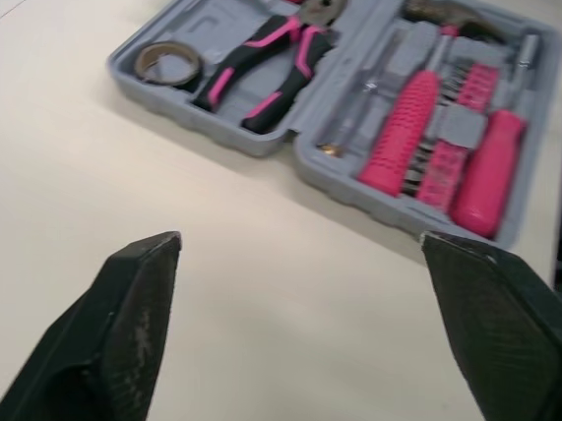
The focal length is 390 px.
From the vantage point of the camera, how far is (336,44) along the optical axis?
0.25 meters

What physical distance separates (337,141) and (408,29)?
0.394 feet

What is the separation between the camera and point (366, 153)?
0.708 ft

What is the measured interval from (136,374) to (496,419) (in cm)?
6.4

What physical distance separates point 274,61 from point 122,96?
0.10 m

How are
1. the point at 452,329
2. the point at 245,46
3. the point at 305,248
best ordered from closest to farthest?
the point at 452,329
the point at 305,248
the point at 245,46

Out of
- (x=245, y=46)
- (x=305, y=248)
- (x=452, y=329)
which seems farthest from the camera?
(x=245, y=46)

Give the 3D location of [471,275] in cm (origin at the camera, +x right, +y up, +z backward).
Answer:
(3.8, -1.3, -7.9)

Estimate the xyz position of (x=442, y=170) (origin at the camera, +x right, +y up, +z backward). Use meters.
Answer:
(0.088, 0.022, -0.211)

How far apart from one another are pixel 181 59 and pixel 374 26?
0.13 m

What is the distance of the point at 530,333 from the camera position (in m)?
0.06

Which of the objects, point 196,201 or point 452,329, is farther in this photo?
point 196,201

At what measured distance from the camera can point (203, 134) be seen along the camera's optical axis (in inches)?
8.88

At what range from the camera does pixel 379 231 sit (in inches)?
8.06

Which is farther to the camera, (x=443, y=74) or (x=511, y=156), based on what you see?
(x=443, y=74)

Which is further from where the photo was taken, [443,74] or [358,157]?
[443,74]

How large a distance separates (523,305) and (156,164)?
0.19 metres

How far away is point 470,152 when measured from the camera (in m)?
0.22

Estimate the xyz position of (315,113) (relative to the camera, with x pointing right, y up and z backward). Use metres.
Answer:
(0.020, 0.054, -0.218)

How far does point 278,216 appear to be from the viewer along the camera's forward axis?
0.670 ft

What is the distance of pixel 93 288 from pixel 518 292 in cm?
7.2

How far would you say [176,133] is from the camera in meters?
0.23

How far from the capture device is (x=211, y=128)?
212 millimetres
